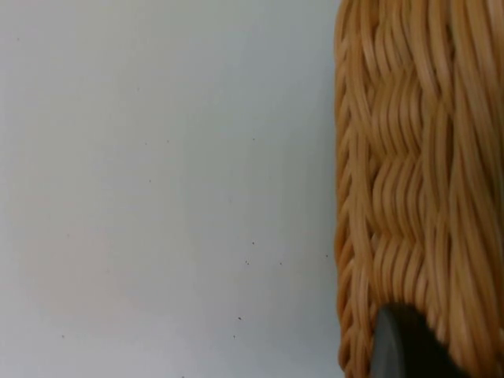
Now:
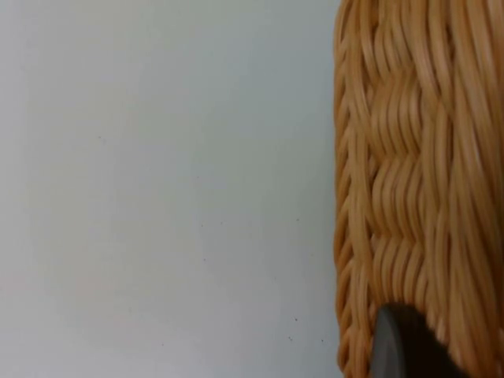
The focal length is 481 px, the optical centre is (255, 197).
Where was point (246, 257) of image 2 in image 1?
[195, 174]
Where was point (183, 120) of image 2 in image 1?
[114, 17]
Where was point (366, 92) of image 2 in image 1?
moved
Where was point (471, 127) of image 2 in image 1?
moved
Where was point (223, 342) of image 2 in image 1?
[173, 264]
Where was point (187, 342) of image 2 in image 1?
[134, 265]
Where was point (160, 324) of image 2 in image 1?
[102, 247]
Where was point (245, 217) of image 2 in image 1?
[192, 131]
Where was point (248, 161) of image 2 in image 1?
[192, 68]
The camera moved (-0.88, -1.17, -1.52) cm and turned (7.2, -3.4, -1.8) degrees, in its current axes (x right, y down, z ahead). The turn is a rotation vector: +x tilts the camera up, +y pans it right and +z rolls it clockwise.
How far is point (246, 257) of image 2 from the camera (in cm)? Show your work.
In image 1: (195, 174)
Lens distortion: small
Corrected for the turn = (195, 174) rotated by (-7.2, 3.4, 1.8) degrees = (224, 233)
Shift in y = 233 − 257 = -24 px
Pixels from centre = 233 − 197 = 36 px
Depth = (focal length × move down − pixels from centre × move ahead) / shift = (481 × (-1.17) − 36 × (-1.52)) / (-24) = (-562.77 − (-54.72)) / (-24) = -508.05 / (-24) = 21.2 cm
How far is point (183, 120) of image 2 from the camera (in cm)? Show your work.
In image 1: (114, 17)
Lens distortion: small
Corrected for the turn = (114, 17) rotated by (-7.2, 3.4, 1.8) degrees = (154, 82)
Shift in y = 82 − 120 = -38 px
Pixels from centre = 82 − 197 = -115 px
Depth = (focal length × move down − pixels from centre × move ahead) / shift = (481 × (-1.17) − (-115) × (-1.52)) / (-38) = (-562.77 − 174.8) / (-38) = -737.57 / (-38) = 19.4 cm
